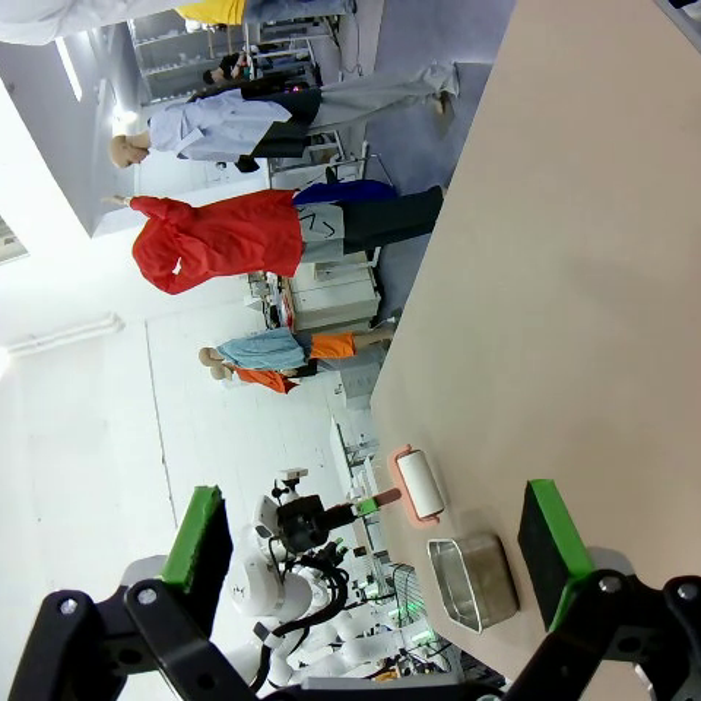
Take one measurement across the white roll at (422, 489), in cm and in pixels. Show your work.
Physical span ≈ 10.2 cm
Edge pixels: (408, 454), (432, 514)
Span in pixels = √((432 − 408)² + (514 − 454)²) = 65 px
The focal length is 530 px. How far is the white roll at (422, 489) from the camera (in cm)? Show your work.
Distance from the camera = focal length × physical span / span in pixels = 530 × 10.2 / 65 = 83.2 cm
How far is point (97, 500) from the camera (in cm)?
419.3
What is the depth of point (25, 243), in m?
3.276
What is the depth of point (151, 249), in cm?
220.1
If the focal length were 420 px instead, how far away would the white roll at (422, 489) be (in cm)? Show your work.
Distance from the camera = focal length × physical span / span in pixels = 420 × 10.2 / 65 = 65.9 cm
